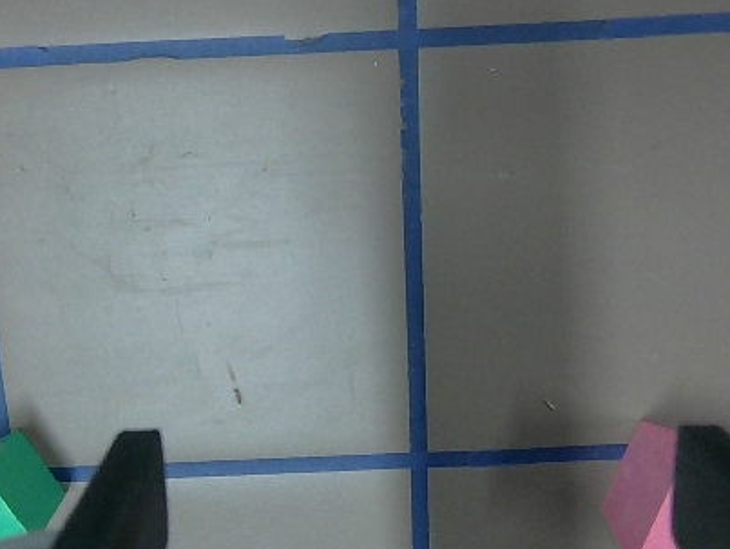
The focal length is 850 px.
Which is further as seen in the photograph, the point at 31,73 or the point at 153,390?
the point at 153,390

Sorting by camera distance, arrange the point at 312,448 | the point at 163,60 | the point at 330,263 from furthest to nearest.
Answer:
the point at 312,448
the point at 330,263
the point at 163,60

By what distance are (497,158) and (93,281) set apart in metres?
0.23

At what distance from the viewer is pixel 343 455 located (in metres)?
0.49

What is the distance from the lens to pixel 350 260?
461 millimetres

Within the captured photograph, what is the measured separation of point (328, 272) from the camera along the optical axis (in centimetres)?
46.3

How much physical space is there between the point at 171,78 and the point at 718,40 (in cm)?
28.2

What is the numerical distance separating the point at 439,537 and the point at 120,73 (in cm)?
31.8

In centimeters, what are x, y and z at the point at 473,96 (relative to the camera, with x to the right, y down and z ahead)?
(5.6, -9.2, 43.7)

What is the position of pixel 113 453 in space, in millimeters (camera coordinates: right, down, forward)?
(-39, 28, 133)

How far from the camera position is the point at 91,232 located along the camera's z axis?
1.496 ft

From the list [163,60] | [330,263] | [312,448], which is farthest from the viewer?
[312,448]

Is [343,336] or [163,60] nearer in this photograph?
[163,60]

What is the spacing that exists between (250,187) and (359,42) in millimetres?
95

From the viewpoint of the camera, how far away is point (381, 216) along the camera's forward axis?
1.490ft

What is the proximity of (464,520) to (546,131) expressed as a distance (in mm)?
231

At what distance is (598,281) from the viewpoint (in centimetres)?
46.5

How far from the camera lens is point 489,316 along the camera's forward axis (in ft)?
1.54

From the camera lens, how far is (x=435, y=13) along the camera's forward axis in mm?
426

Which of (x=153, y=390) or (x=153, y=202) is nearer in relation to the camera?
(x=153, y=202)

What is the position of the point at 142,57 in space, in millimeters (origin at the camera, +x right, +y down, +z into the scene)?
(-115, -112, 431)

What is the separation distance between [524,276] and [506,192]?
4.8 cm

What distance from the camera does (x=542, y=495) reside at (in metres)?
0.50
